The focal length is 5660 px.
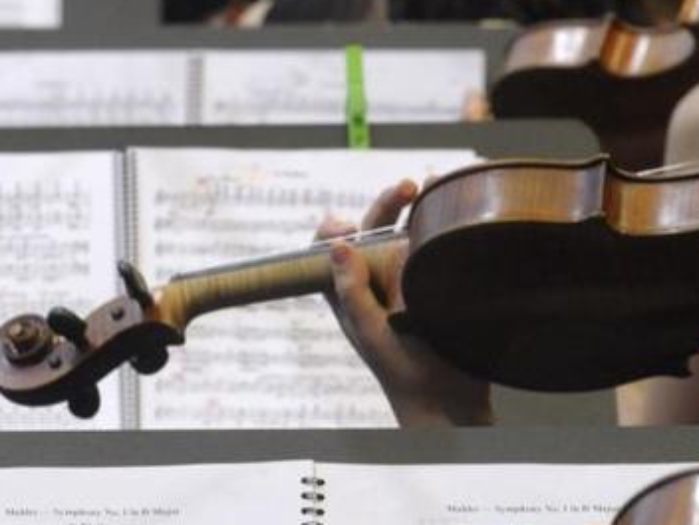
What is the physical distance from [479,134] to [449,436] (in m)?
1.28

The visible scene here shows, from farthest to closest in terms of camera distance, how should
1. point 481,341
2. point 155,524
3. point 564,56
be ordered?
point 564,56 → point 481,341 → point 155,524

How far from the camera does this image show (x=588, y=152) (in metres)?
4.71

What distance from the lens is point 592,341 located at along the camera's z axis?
13.4ft

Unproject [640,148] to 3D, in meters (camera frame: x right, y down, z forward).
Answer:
(0.31, -0.12, 6.06)

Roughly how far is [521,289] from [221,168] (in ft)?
2.72

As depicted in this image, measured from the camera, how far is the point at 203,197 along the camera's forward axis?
4817 mm

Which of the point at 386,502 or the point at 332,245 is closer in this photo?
the point at 386,502

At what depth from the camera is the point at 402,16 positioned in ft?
22.5

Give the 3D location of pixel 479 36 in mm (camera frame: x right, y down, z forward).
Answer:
(137, -237, 5935)

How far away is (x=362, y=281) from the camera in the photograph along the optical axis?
414 cm

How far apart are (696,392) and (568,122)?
261 mm

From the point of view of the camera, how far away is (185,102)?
5.91m

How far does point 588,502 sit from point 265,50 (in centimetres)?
248

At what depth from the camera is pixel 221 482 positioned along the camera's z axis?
11.5ft

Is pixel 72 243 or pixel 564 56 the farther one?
pixel 564 56

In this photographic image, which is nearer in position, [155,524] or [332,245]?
[155,524]

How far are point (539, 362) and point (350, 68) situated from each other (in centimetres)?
156

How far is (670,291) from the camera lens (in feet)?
13.2

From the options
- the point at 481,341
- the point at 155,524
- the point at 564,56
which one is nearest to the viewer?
the point at 155,524

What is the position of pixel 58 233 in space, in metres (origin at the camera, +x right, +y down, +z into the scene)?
(-0.24, -0.02, 4.76)

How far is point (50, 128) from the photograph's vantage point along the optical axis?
483 centimetres

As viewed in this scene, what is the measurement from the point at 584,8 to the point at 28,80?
1.17 meters
